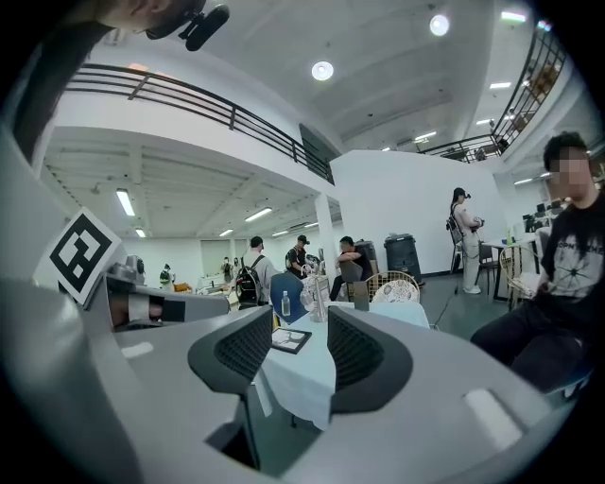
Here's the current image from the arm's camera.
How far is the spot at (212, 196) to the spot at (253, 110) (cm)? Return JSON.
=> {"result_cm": 210.1}
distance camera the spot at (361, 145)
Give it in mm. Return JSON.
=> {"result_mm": 5771}
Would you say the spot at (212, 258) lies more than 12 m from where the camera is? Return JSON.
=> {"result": false}
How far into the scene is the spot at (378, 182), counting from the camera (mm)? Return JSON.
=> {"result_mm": 3126}
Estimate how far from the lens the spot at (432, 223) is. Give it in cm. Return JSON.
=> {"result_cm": 239.4}
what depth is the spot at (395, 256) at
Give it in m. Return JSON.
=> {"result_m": 2.349}
